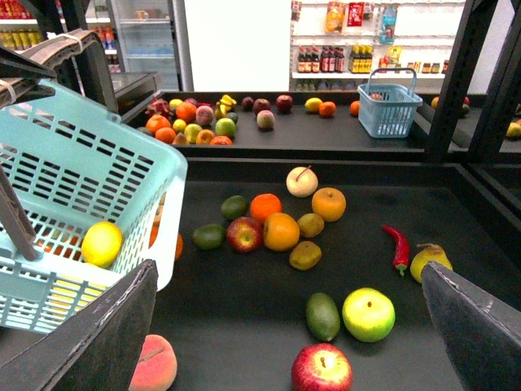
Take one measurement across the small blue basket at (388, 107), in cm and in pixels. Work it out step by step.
Physical span ≈ 25.6 cm
Opposite edges: (360, 104), (422, 102)
Span in the image = √((422 - 360)² + (104 - 102)²) = 62 px
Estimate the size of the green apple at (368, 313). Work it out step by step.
Physical span ≈ 8.3 cm
Opposite edges: (350, 333), (386, 296)
Span in the image = √((386 - 350)² + (333 - 296)²) = 52 px
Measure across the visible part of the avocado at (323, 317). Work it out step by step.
Physical span ≈ 5.4 cm
Opposite edges: (306, 317), (339, 317)
Span in the image = 339 - 306 = 33 px
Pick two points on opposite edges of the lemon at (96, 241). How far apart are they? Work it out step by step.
Physical span ≈ 5.9 cm
Opposite edges: (83, 237), (120, 250)
Span in the image = √((120 - 83)² + (250 - 237)²) = 39 px
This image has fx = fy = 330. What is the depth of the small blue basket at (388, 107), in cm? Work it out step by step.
Depth = focal length × physical span / span in the image = 330 × 25.6 / 62 = 136.3 cm
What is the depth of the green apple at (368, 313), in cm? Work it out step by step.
Depth = focal length × physical span / span in the image = 330 × 8.3 / 52 = 52.7 cm
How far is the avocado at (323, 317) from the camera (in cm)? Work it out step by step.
Depth = focal length × physical span / span in the image = 330 × 5.4 / 33 = 54.0 cm
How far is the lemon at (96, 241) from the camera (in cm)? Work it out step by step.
Depth = focal length × physical span / span in the image = 330 × 5.9 / 39 = 49.9 cm
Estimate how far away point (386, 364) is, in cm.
49.6
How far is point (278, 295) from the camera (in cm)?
61.7
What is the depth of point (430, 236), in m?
0.764
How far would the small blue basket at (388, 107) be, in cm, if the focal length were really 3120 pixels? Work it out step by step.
Depth = focal length × physical span / span in the image = 3120 × 25.6 / 62 = 1288.3 cm
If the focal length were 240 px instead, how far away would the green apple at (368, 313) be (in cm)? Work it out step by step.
Depth = focal length × physical span / span in the image = 240 × 8.3 / 52 = 38.3 cm
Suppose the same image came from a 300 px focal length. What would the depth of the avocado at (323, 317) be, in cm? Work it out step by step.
Depth = focal length × physical span / span in the image = 300 × 5.4 / 33 = 49.1 cm
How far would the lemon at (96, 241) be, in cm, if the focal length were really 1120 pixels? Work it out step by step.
Depth = focal length × physical span / span in the image = 1120 × 5.9 / 39 = 169.4 cm
